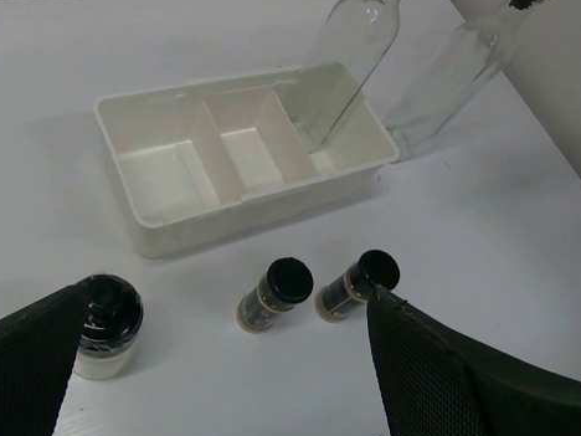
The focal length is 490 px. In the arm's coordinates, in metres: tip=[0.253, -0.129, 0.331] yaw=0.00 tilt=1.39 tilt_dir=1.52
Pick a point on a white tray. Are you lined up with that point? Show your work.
White tray: pixel (212, 165)
Spot straight below the gripper: (131, 428)
Gap right in the picture ≈ 0.053 m
Gap up in the picture ≈ 0.268 m
Picture right, in the arm's axes = (cos(yaw), sin(yaw)) = (cos(0.00), sin(0.00)) = (1.000, 0.000)
Picture up, in the arm's axes = (-sin(yaw), cos(yaw)) = (0.000, 1.000)
Move = gap right × picture right + gap up × picture up = 0.053 × (1.000, 0.000) + 0.268 × (0.000, 1.000) = (0.053, 0.268) m
New position = tip + move = (0.253, -0.129) + (0.053, 0.268) = (0.306, 0.139) m
Distance to move = √(0.053² + 0.268²) = 0.273 m
Lined up (within 0.02 m)? 0.273 ≥ 0.02, so no
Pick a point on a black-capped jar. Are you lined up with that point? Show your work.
Black-capped jar: pixel (284, 286)
Spot straight below the gripper: (131, 428)
Gap right in the picture ≈ 0.103 m
Gap up in the picture ≈ 0.102 m
Picture right, in the arm's axes = (cos(yaw), sin(yaw)) = (cos(0.00), sin(0.00)) = (1.000, 0.000)
Picture up, in the arm's axes = (-sin(yaw), cos(yaw)) = (0.000, 1.000)
Move = gap right × picture right + gap up × picture up = 0.103 × (1.000, 0.000) + 0.102 × (0.000, 1.000) = (0.103, 0.102) m
New position = tip + move = (0.253, -0.129) + (0.103, 0.102) = (0.356, -0.027) m
Distance to move = √(0.103² + 0.102²) = 0.145 m
Lined up (within 0.02 m)? 0.145 ≥ 0.02, so no
